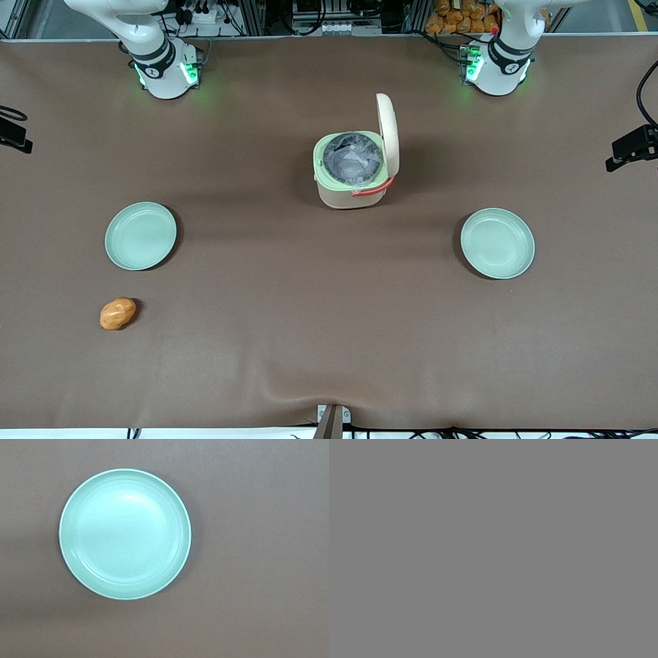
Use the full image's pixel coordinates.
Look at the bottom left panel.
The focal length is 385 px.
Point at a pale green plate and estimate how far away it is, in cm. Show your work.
Position in the image: (125, 533)
Edges: (59, 534), (191, 534)
Apparent span = 191 - 59 = 132 px
True span ~ 19.9 cm
Depth = focal length * true span / apparent span = 385 * 19.9 / 132 = 58.0 cm
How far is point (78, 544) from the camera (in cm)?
58.9
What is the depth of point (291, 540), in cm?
60.6
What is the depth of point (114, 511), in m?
0.579
